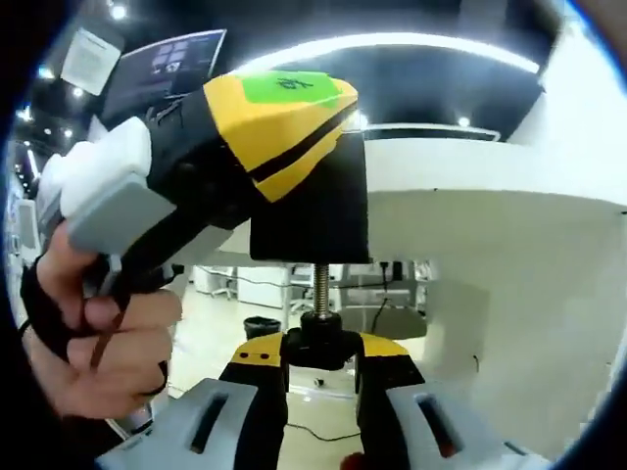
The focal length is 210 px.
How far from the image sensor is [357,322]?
0.931m

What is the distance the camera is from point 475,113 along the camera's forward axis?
2.153 meters

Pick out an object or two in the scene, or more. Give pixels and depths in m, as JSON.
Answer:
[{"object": "clamp fixture", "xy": [312, 201], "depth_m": 0.080}, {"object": "threaded screw", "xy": [321, 286], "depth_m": 0.091}, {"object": "black knob", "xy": [319, 347], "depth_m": 0.086}]

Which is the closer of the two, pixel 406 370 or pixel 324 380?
pixel 406 370

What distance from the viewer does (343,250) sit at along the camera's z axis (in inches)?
3.10

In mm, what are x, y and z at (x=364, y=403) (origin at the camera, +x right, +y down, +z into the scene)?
(14, 59, 53)

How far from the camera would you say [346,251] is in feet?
0.258

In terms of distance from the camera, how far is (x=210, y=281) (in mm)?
3380

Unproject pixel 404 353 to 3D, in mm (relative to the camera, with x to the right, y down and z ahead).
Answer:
(35, 53, 76)

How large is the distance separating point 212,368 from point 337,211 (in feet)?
5.044

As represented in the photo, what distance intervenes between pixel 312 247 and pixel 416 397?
0.225 feet

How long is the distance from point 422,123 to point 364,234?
3.575 meters

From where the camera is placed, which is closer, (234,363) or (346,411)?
(234,363)

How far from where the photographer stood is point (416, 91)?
2.135 meters

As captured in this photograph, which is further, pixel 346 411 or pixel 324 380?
pixel 324 380

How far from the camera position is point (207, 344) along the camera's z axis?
142.2 cm

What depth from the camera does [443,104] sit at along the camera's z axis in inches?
87.78

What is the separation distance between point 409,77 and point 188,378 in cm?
366.2
